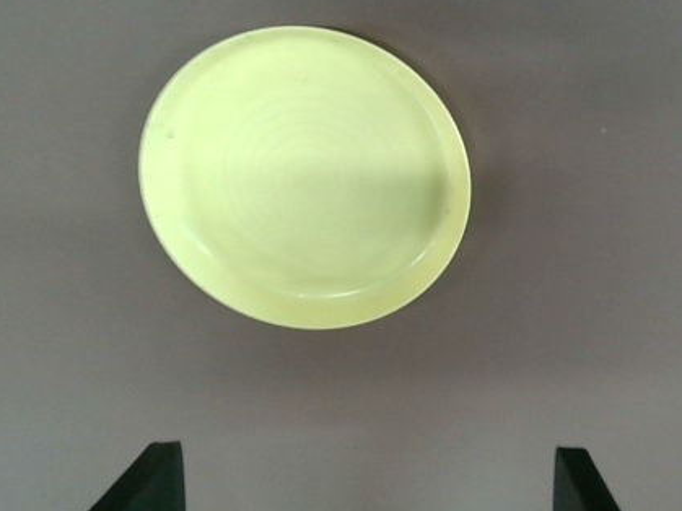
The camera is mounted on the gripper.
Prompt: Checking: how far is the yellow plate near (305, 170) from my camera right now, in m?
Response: 0.365 m from the camera.

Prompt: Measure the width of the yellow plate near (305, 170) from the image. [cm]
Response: 18.7 cm or so.

